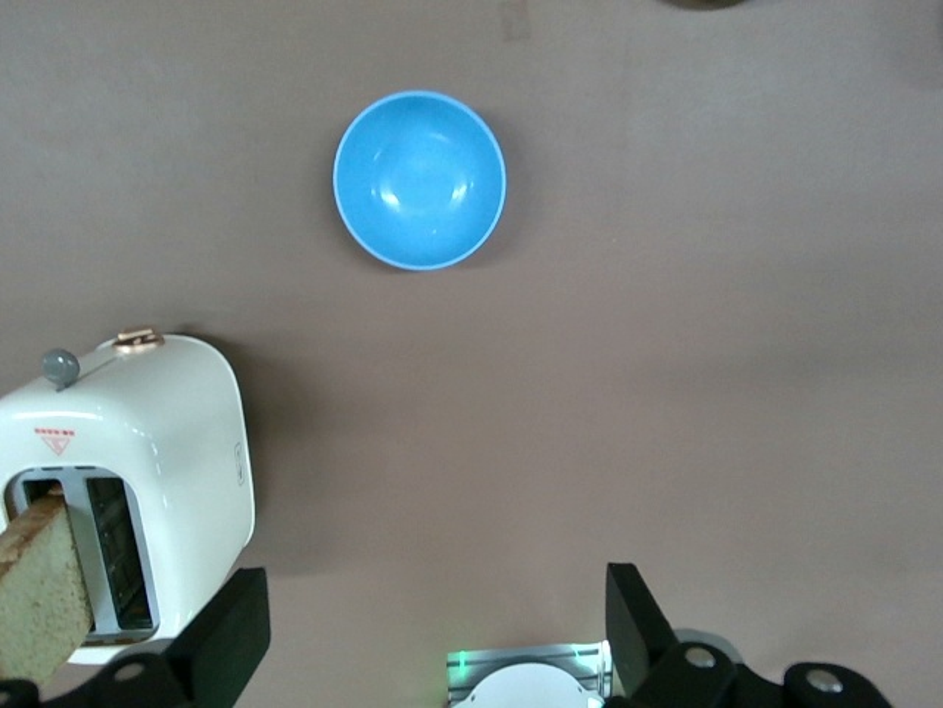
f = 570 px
Q1. How distant is the glossy sky-blue bowl at column 420, row 177 from the gripper fingertips? Reply in plain English.
A1. I estimate 15.4 inches.

Q2. Left of the end effector or right of it, where's the toaster at column 133, row 424? Reply in plain English.
A2. I'm going with left.

Q3. How far away along the pointing direction is the toaster at column 133, row 424 from the gripper fingertips? Reply in plain English.
A3. 8.7 inches in the pointing direction.

